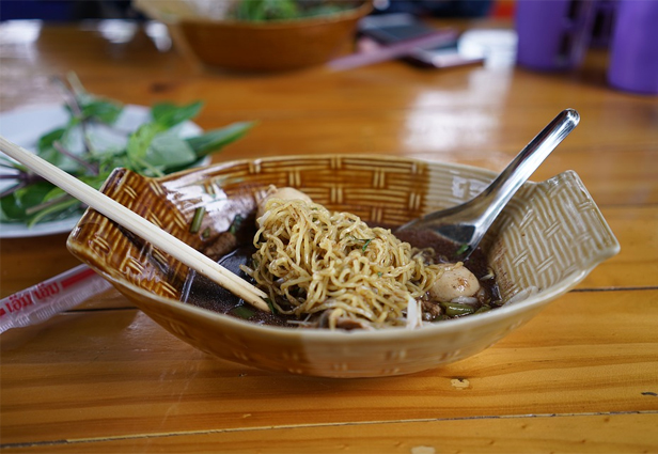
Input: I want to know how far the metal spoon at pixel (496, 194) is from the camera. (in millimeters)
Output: Somewhere near 394 mm.
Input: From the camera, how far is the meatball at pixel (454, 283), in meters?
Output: About 0.374 m from the camera.
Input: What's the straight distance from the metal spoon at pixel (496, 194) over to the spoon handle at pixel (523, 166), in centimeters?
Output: They're about 1.7 cm apart.
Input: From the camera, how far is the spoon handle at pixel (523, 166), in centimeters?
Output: Around 39.2 cm.
